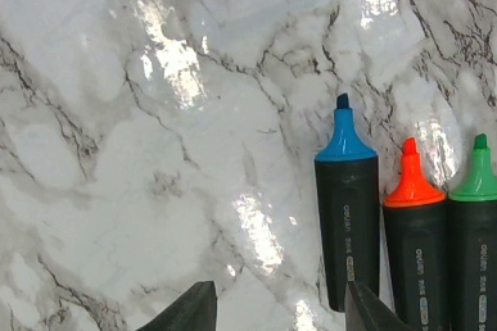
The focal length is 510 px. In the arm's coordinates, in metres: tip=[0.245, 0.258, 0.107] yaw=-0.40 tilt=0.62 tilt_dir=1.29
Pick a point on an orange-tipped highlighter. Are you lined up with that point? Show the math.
Orange-tipped highlighter: pixel (415, 205)
Spot straight below the gripper: (303, 218)
Offset right in the image ≈ 0.049 m
Offset up in the image ≈ 0.010 m
Image right, in the arm's axes = (cos(yaw), sin(yaw)) = (cos(-0.40), sin(-0.40)) = (0.921, -0.389)
Image up, in the arm's axes = (-sin(yaw), cos(yaw)) = (0.389, 0.921)
Move = offset right · image right + offset up · image up = 0.049 · (0.921, -0.389) + 0.010 · (0.389, 0.921) = (0.049, -0.010) m
Target = tip + move = (0.245, 0.258) + (0.049, -0.010) = (0.294, 0.248) m
Distance to move = √(0.049² + (-0.010)²) = 0.050 m
Lined up (within 0.02 m)? 0.050 ≥ 0.02, so no
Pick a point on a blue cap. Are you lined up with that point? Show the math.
Blue cap: pixel (346, 146)
Spot straight below the gripper: (303, 218)
Offset right in the image ≈ 0.019 m
Offset up in the image ≈ 0.034 m
Image right, in the arm's axes = (cos(yaw), sin(yaw)) = (cos(-0.40), sin(-0.40)) = (0.921, -0.389)
Image up, in the arm's axes = (-sin(yaw), cos(yaw)) = (0.389, 0.921)
Move = offset right · image right + offset up · image up = 0.019 · (0.921, -0.389) + 0.034 · (0.389, 0.921) = (0.031, 0.024) m
Target = tip + move = (0.245, 0.258) + (0.031, 0.024) = (0.276, 0.282) m
Distance to move = √(0.031² + 0.024²) = 0.039 m
Lined up (within 0.02 m)? 0.039 ≥ 0.02, so no
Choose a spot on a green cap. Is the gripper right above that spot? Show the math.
Green cap: pixel (480, 186)
Spot straight below the gripper: (303, 218)
Offset right in the image ≈ 0.076 m
Offset up in the image ≈ 0.018 m
Image right, in the arm's axes = (cos(yaw), sin(yaw)) = (cos(-0.40), sin(-0.40)) = (0.921, -0.389)
Image up, in the arm's axes = (-sin(yaw), cos(yaw)) = (0.389, 0.921)
Move = offset right · image right + offset up · image up = 0.076 · (0.921, -0.389) + 0.018 · (0.389, 0.921) = (0.077, -0.013) m
Target = tip + move = (0.245, 0.258) + (0.077, -0.013) = (0.322, 0.245) m
Distance to move = √(0.077² + (-0.013)²) = 0.078 m
Lined up (within 0.02 m)? 0.078 ≥ 0.02, so no
